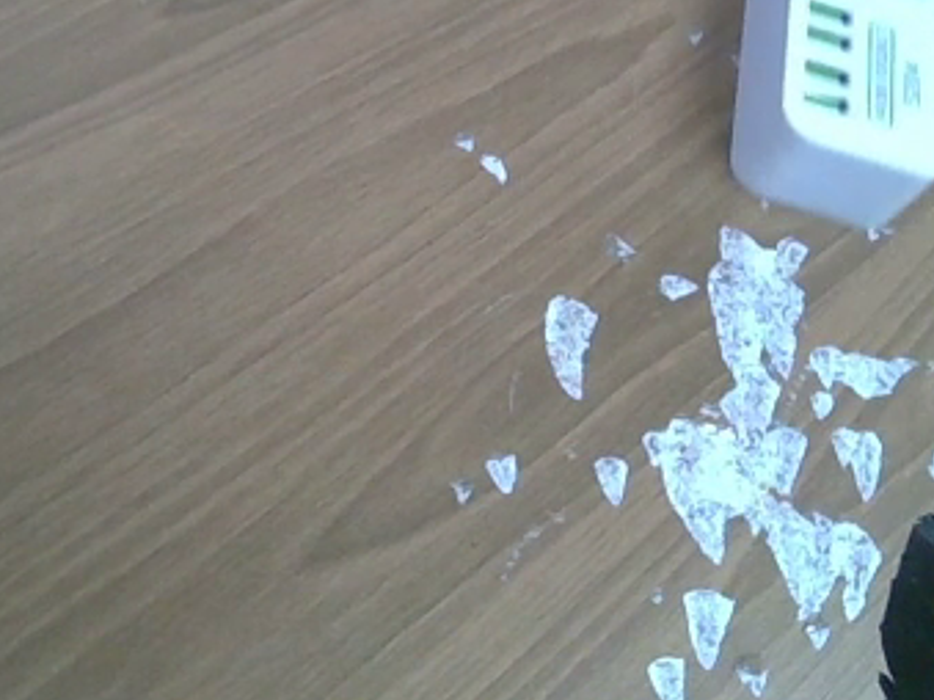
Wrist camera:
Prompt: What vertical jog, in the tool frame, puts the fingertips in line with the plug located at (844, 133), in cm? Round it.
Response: down by 3

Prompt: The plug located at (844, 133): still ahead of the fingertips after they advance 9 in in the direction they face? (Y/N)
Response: N.

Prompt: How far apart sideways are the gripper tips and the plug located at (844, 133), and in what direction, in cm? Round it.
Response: right by 12

